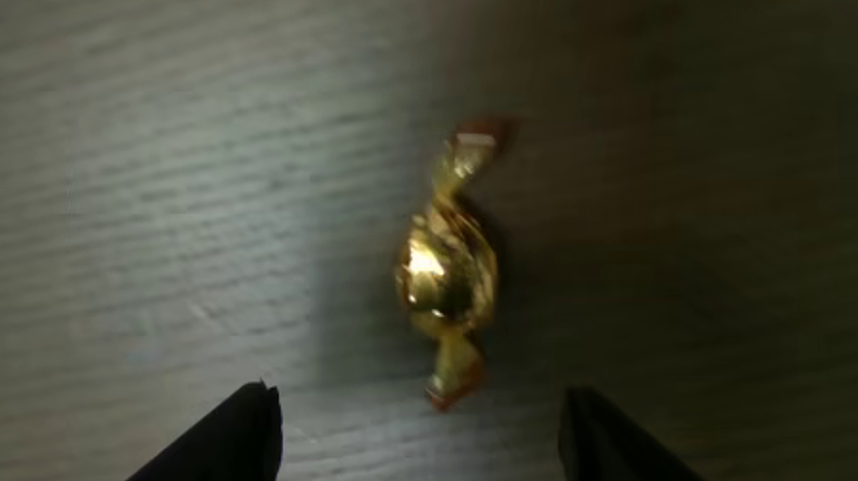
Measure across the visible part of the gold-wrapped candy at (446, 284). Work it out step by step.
Real size: about 6.0 cm
Endpoints: (443, 409), (450, 138)
Apparent size = sqrt((450 - 443)^2 + (409 - 138)^2) = 271 px
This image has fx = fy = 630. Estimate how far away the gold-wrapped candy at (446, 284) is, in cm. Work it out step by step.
Depth = focal length * real size / apparent size = 630 * 6.0 / 271 = 13.9 cm
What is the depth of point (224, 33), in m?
0.132
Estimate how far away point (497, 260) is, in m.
0.138
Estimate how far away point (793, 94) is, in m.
0.133
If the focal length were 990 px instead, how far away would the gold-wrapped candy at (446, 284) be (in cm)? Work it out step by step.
Depth = focal length * real size / apparent size = 990 * 6.0 / 271 = 21.9 cm
